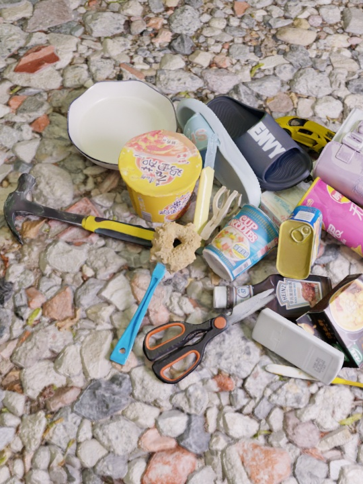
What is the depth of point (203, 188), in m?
1.040
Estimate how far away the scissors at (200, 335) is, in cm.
96.5
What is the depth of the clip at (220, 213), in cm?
105.5
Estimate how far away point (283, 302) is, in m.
0.991
